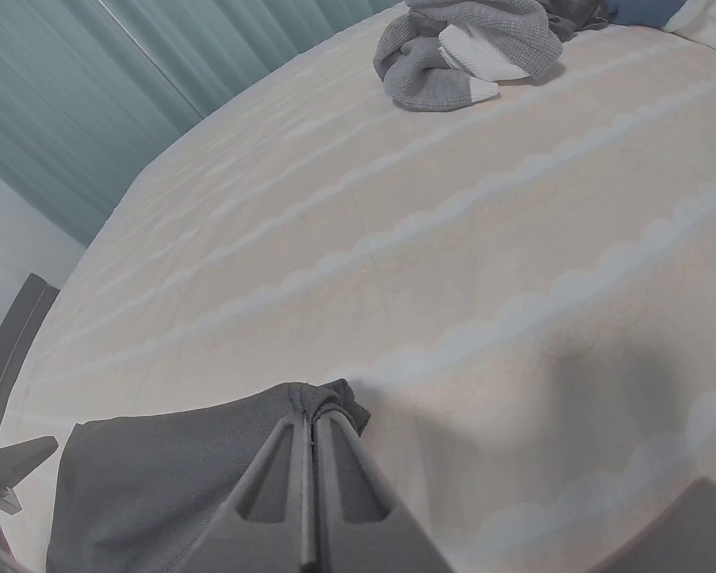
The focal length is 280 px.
closest to lens, the spot at pixel 207,161 or the spot at pixel 205,69: the spot at pixel 207,161
closest to lens, the spot at pixel 116,230 or the spot at pixel 305,152: the spot at pixel 305,152
closest to lens, the spot at pixel 98,270 or the spot at pixel 408,47: the spot at pixel 408,47
depth of the spot at pixel 194,130: 90 centimetres
